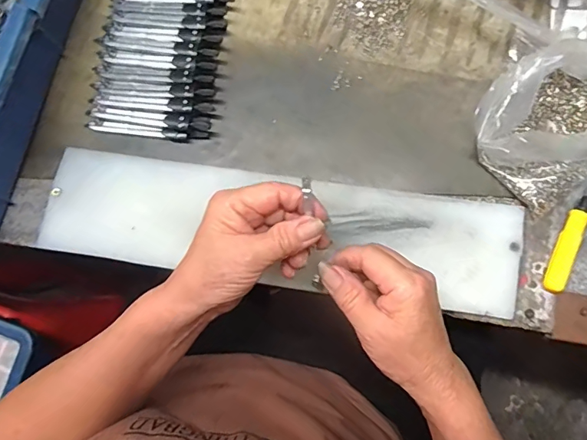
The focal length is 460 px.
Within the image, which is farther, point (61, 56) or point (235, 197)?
point (61, 56)

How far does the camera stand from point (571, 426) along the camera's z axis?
895 mm

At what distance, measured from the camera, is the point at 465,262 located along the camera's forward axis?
0.369m

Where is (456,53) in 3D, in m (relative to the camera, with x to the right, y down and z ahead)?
(0.149, -0.152, 0.416)

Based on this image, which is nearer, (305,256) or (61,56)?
(305,256)

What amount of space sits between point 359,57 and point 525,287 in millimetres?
248

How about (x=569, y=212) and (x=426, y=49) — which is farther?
(x=426, y=49)

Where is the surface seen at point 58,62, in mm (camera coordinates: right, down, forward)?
(-223, -150, 452)

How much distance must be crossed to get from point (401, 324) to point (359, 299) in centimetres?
3.1

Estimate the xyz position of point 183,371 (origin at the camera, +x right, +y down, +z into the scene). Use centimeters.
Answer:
(-10.2, 14.1, 43.5)

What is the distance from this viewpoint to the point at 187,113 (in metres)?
0.412

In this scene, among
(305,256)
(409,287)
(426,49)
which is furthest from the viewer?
(426,49)

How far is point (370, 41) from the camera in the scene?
1.398 feet

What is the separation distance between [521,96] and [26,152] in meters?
0.429

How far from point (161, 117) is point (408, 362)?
0.292 meters

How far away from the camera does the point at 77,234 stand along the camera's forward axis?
16.09 inches

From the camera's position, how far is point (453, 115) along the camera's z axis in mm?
408

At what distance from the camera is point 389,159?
41.2cm

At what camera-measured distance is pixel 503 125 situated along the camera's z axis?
35.8 cm

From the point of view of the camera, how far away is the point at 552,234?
0.375 metres

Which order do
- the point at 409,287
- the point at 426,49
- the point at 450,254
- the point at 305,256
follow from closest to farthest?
the point at 409,287, the point at 305,256, the point at 450,254, the point at 426,49

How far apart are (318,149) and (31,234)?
0.859 feet

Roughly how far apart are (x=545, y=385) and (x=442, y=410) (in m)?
0.782
